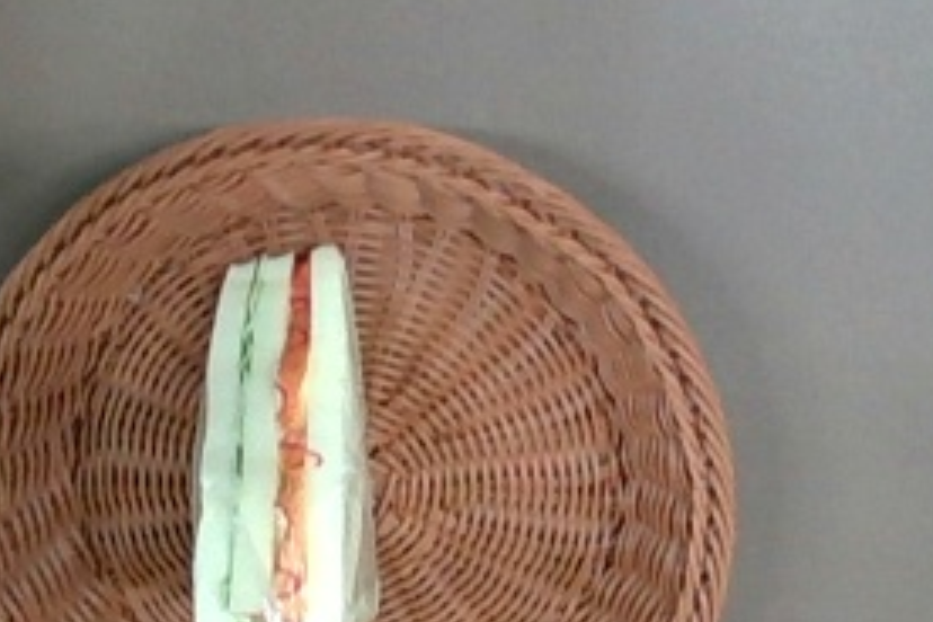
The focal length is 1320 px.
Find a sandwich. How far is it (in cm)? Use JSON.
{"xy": [285, 447], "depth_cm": 44.5}
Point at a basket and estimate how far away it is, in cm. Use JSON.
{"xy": [512, 515], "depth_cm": 52.6}
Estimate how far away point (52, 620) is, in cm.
51.9
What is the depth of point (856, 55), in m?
0.502
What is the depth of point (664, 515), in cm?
49.4
